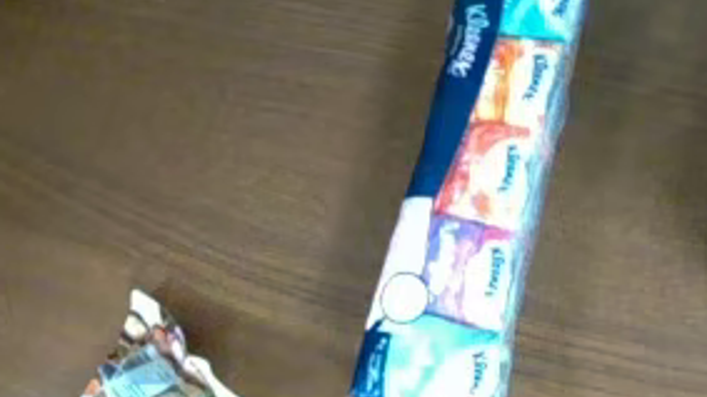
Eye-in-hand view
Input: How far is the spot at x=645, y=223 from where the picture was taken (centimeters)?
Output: Around 47.0 centimeters.
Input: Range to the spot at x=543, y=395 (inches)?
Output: Around 17.8 inches.
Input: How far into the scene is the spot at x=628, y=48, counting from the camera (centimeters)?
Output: Around 50.6 centimeters.
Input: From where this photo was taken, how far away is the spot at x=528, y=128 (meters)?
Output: Around 0.439 meters.
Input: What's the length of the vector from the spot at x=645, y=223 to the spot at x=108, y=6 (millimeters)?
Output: Around 402 millimeters.
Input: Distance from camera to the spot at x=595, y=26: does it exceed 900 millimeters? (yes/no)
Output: No.
